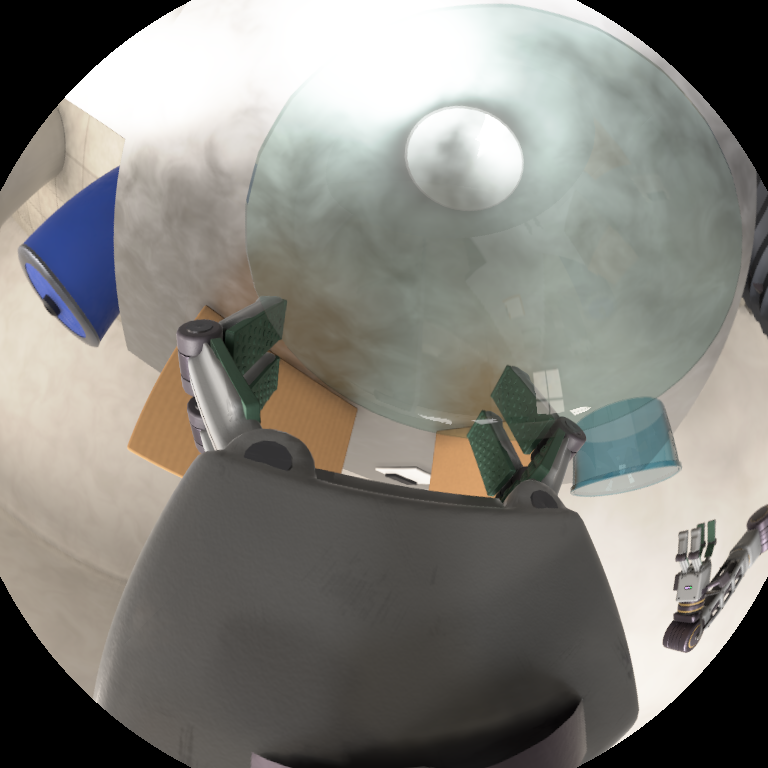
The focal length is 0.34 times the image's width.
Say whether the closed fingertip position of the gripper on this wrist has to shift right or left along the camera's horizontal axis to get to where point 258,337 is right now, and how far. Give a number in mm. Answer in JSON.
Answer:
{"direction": "left", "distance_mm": 51}

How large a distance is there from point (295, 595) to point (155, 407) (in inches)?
12.90

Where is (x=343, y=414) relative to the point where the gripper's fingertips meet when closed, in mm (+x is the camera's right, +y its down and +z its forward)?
(-74, 58, 320)

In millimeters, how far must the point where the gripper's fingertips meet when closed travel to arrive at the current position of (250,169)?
200

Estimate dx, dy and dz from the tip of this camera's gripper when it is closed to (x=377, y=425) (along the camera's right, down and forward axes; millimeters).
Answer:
(-16, 91, 410)

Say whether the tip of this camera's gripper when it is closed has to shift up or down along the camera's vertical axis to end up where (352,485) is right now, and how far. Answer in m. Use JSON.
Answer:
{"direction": "down", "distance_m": 0.022}

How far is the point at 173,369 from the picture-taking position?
0.246m

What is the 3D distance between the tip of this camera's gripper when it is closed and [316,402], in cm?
30.5

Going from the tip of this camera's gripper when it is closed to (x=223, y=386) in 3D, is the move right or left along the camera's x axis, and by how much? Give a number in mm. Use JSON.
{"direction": "left", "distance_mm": 38}

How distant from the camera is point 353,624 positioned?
0.063 feet

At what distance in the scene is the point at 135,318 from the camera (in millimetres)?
353

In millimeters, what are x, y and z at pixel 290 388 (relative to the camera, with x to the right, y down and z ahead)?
(-143, 7, 378)

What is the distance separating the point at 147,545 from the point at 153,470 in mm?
3656

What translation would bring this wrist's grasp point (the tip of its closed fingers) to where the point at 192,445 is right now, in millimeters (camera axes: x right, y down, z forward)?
(-236, 79, 120)

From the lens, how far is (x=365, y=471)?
1.030 m

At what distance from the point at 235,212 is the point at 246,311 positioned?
0.586ft

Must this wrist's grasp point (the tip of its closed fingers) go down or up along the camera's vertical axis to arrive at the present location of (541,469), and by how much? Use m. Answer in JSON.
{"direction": "down", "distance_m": 0.027}

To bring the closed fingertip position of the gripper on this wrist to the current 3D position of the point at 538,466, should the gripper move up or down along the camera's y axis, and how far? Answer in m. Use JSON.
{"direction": "down", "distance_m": 0.026}

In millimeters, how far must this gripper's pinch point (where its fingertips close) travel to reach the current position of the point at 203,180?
243

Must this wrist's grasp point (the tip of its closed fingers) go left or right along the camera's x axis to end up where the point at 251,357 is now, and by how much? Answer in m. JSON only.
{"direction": "left", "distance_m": 0.052}
